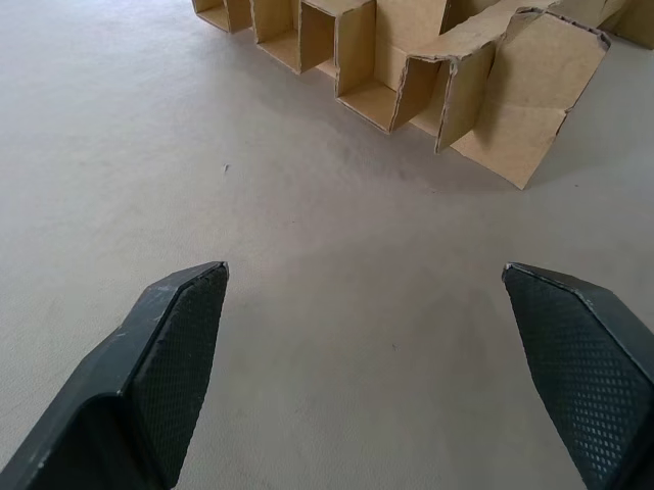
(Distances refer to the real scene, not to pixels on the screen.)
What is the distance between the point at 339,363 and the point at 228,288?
0.04m

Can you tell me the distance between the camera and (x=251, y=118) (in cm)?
15.0

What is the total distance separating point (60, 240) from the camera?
0.11 metres

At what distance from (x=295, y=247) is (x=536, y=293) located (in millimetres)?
62

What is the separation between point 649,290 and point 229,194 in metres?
0.12

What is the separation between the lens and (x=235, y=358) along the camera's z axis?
91mm

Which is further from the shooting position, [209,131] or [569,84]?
[209,131]

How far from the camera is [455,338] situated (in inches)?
3.81

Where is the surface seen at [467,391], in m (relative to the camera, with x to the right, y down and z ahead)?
(0.031, 0.031, 0.088)

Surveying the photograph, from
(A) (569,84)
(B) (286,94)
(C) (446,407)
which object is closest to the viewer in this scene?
(C) (446,407)

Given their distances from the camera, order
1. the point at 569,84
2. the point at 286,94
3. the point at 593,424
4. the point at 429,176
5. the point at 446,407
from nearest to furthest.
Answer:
1. the point at 593,424
2. the point at 446,407
3. the point at 569,84
4. the point at 429,176
5. the point at 286,94

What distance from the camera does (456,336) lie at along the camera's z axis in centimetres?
9.7

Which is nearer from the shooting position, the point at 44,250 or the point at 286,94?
the point at 44,250

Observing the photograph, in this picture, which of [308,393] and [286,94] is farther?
[286,94]

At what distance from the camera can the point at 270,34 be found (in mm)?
169

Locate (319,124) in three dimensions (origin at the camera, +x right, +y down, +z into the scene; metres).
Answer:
(-0.003, -0.047, 0.150)

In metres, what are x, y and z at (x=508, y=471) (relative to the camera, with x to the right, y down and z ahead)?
(0.035, 0.043, 0.077)

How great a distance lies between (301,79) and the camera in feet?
0.55

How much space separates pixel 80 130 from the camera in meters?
0.14

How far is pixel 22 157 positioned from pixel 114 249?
0.181 ft

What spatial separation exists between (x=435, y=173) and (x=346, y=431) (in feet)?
0.29

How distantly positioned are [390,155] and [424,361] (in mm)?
76

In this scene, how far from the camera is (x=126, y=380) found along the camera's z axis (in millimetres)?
58
